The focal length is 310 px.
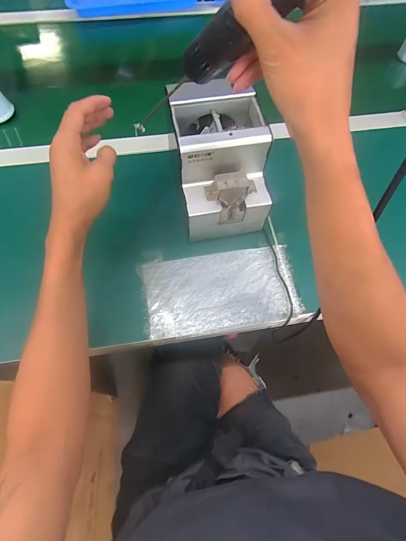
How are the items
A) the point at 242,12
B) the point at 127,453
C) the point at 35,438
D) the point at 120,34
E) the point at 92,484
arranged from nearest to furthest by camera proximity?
1. the point at 242,12
2. the point at 35,438
3. the point at 127,453
4. the point at 92,484
5. the point at 120,34

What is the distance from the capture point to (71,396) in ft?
1.091

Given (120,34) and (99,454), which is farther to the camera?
(120,34)

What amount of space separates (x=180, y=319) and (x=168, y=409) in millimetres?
175

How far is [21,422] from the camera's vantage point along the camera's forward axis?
298 millimetres

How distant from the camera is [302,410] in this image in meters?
1.103

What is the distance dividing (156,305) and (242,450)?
0.273m

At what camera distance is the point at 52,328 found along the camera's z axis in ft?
1.077

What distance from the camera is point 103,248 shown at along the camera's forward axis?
502 mm

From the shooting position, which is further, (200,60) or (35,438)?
(35,438)

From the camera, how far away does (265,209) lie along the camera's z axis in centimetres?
45.6

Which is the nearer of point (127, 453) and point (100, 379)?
point (127, 453)

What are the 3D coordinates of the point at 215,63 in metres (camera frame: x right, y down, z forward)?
(0.011, -0.182, 0.271)

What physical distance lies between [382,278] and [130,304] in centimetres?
37.9

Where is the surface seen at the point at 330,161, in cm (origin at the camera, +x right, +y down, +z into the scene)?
(10.0, -8.6, 24.3)

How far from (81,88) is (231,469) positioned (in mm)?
1167

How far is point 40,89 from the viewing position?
993mm

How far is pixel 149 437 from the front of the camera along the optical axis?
0.496m

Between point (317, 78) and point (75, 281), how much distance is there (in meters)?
0.300

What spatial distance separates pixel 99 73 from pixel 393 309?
116.1cm

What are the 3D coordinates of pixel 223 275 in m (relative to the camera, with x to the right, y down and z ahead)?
(0.031, 0.007, 0.474)

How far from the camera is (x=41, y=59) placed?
3.016 ft

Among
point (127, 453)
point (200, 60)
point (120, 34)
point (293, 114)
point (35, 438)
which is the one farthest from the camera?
point (120, 34)
